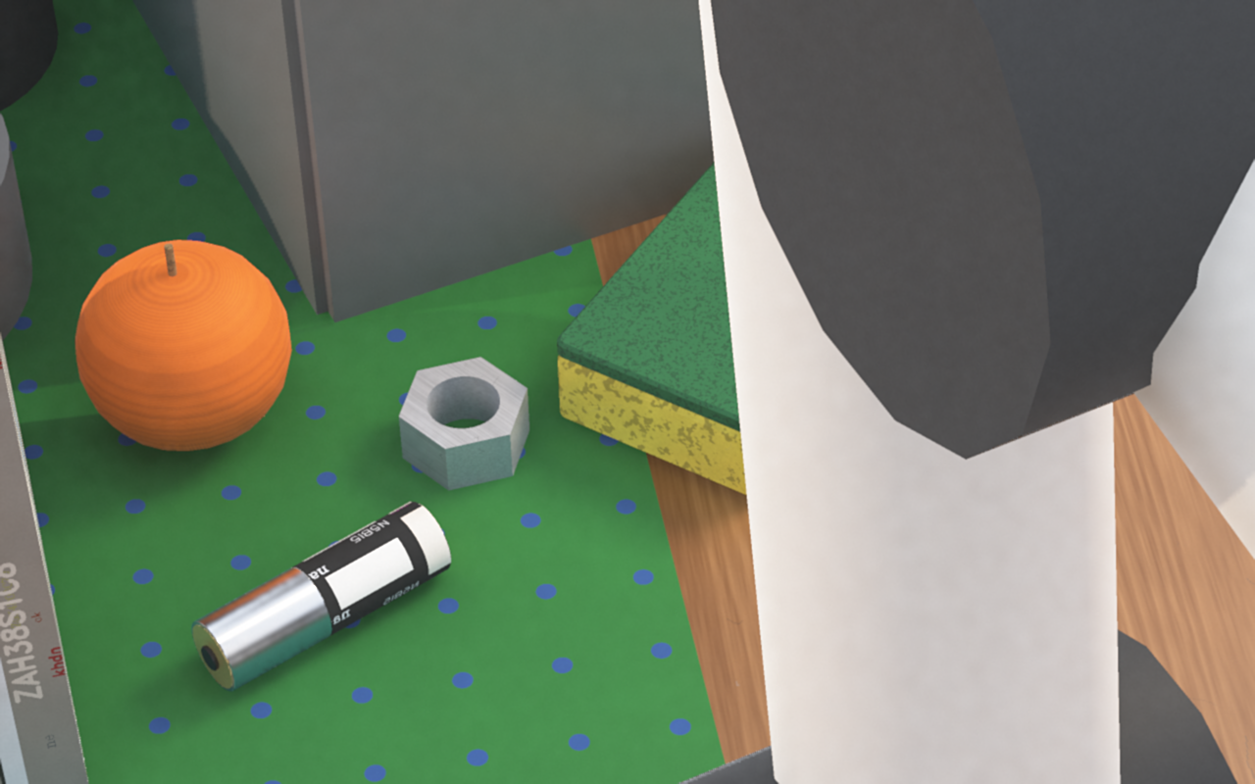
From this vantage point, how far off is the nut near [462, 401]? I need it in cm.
99.9 centimeters.
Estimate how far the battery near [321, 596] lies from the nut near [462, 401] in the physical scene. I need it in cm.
9.1 centimeters.
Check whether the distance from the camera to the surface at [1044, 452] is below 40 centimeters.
No.
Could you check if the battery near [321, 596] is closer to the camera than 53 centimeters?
No.
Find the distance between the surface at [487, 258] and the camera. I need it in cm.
104.3 centimeters.
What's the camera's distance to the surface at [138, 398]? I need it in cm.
96.4 centimeters.
